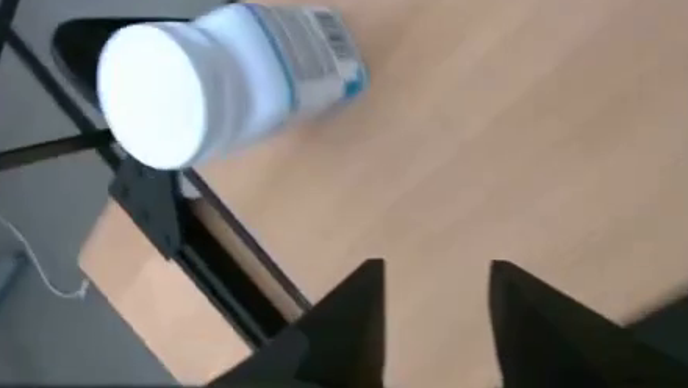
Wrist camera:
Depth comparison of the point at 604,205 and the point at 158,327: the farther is the point at 158,327.
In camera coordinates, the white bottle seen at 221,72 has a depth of 14.5 centimeters.
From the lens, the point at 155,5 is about 136.9 centimeters away.
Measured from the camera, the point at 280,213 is 23.5 centimeters away.
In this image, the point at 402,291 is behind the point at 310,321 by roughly 13.7 centimeters.
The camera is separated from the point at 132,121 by 14.7 centimeters.
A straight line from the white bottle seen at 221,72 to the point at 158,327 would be 28.6 centimeters long.
